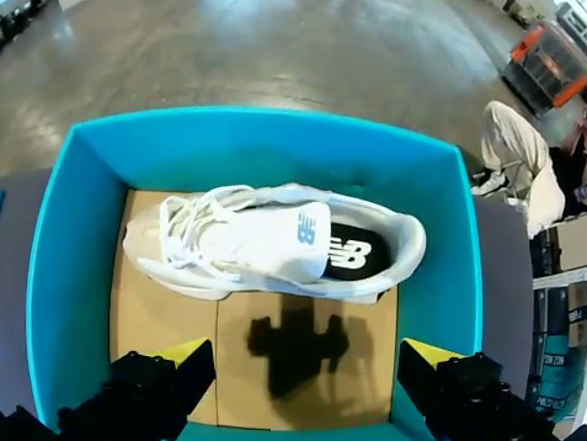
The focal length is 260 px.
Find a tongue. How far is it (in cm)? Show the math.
Pixel: (281, 242)
Opposite edges: (264, 207), (264, 274)
Span in the image = 274 − 207 = 67 px
Real span ≈ 5.3 cm
Distance = focal length × real span / span in the image = 260 × 5.3 / 67 = 20.6 cm
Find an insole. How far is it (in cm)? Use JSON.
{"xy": [359, 256], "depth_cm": 25.6}
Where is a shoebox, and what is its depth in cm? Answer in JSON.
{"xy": [308, 437], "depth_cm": 23.1}
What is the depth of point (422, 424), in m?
0.199
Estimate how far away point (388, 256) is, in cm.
25.4
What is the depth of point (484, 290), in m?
0.329
